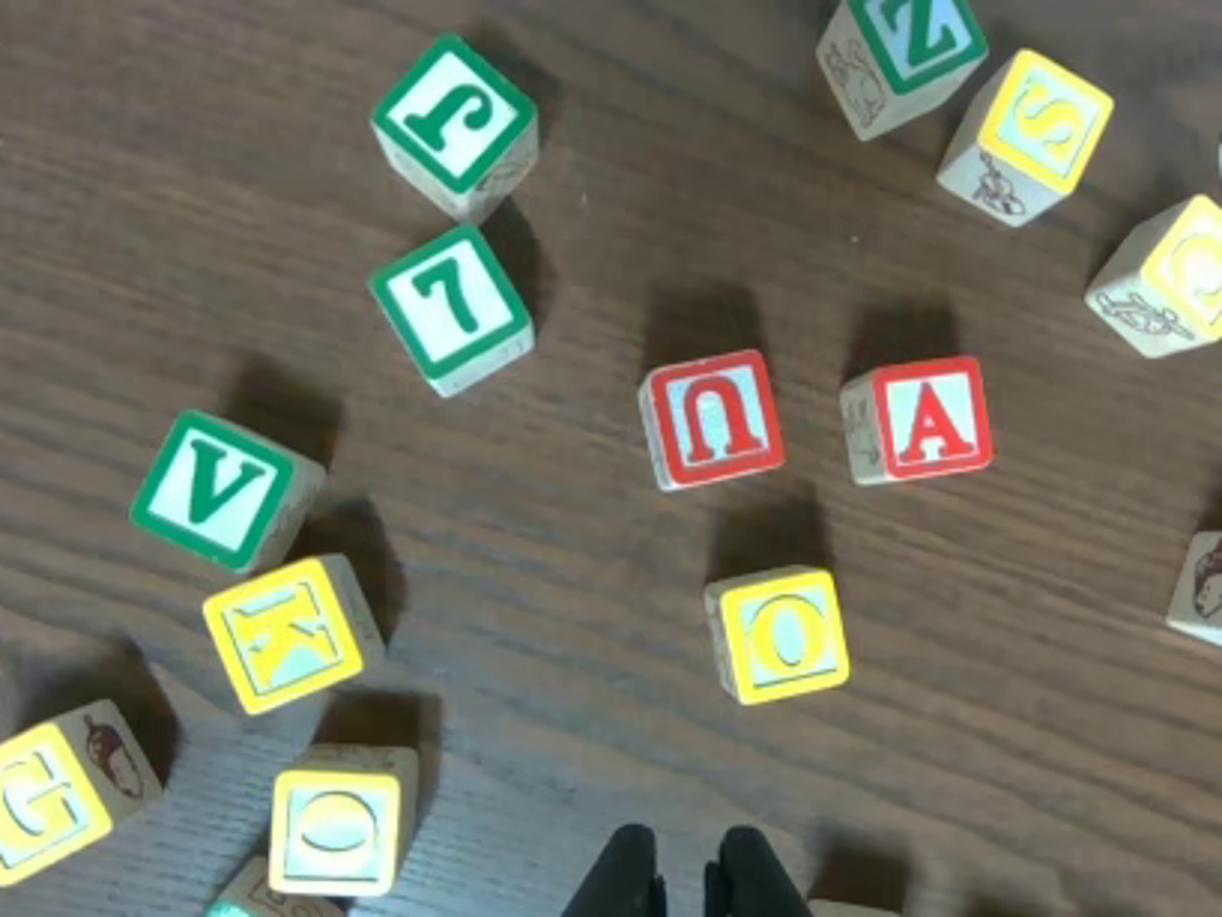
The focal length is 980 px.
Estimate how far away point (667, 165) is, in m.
0.272
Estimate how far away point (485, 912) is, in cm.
26.8
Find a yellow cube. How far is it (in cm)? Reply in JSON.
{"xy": [775, 616], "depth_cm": 24.7}
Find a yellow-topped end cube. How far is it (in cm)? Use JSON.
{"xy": [351, 787], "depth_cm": 23.4}
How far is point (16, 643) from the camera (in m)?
0.253
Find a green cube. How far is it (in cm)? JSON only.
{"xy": [443, 288], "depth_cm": 23.6}
